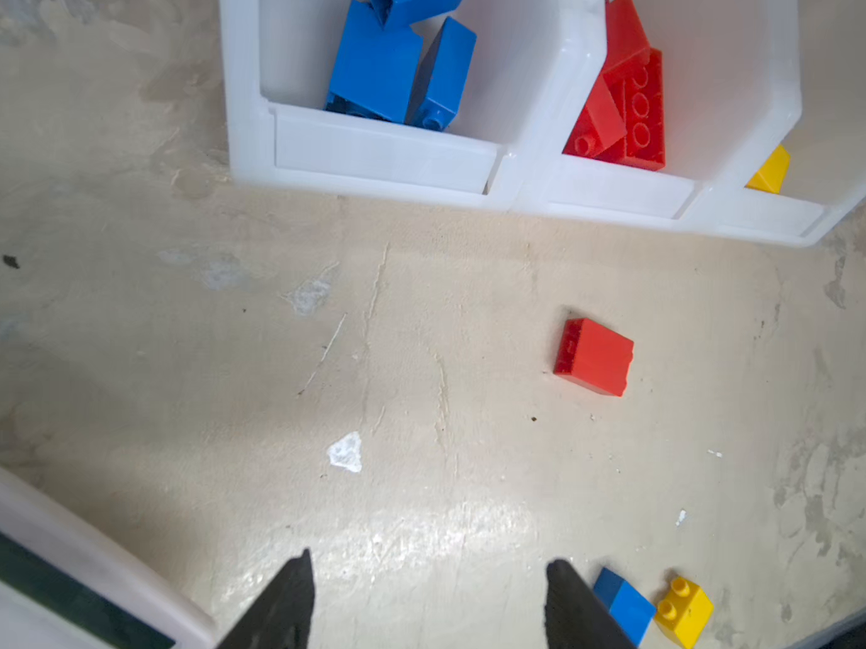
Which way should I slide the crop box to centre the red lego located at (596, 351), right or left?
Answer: right
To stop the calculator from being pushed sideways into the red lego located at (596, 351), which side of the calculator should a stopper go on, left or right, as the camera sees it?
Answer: right
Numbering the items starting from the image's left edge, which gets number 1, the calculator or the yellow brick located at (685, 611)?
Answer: the calculator
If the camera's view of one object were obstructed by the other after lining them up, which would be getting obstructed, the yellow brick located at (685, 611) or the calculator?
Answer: the yellow brick
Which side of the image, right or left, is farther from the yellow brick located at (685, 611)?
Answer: left
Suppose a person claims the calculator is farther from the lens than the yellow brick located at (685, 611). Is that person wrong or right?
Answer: wrong
